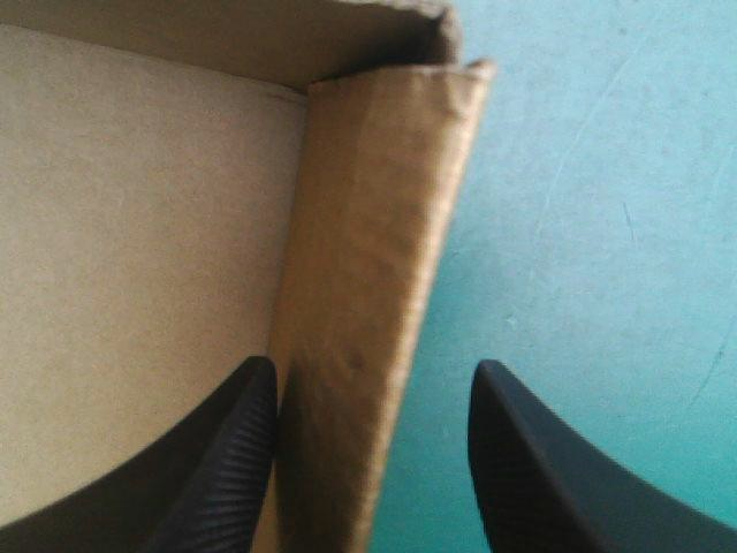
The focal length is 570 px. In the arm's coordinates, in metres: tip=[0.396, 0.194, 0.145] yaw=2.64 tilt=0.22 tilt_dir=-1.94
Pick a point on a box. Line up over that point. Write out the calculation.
Box: at (232, 173)
Spot straight below the gripper: (373, 399)
Error right in the image ≈ -0.042 m
Error up in the image ≈ 0.047 m
Image right, in the arm's axes = (cos(yaw), sin(yaw)) = (cos(2.64), sin(2.64)) = (-0.877, 0.481)
Image up, in the arm's axes = (-sin(yaw), cos(yaw)) = (-0.481, -0.877)
Move = error right × image right + error up × image up = -0.042 × (-0.877, 0.481) + 0.047 × (-0.481, -0.877) = (0.014, -0.061) m
Target = tip + move = (0.396, 0.194) + (0.014, -0.061) = (0.410, 0.133) m
Length of the move = √(0.014² + (-0.061)²) = 0.063 m
Lined up before the move (within 0.02 m)? 0.063 ≥ 0.02, so no
